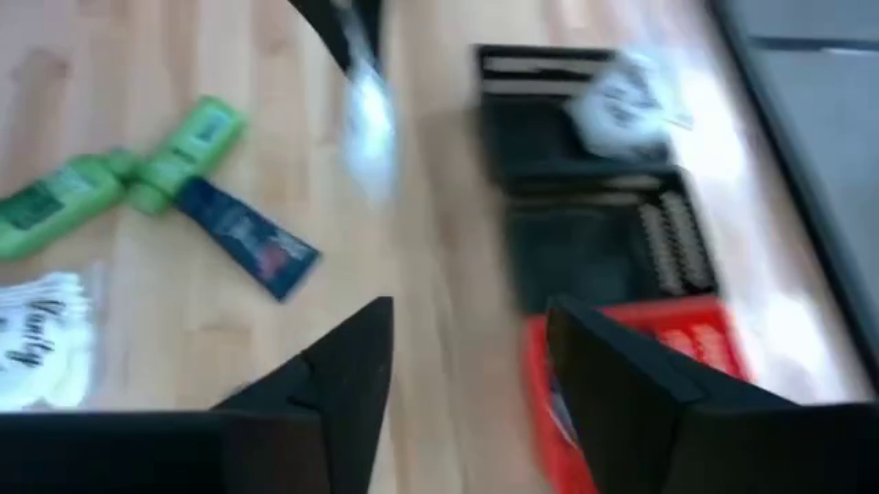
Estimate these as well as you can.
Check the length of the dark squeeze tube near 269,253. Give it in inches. Somewhere around 4 in.
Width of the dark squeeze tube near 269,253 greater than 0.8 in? Yep.
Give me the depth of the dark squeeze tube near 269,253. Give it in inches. 13 in or so.
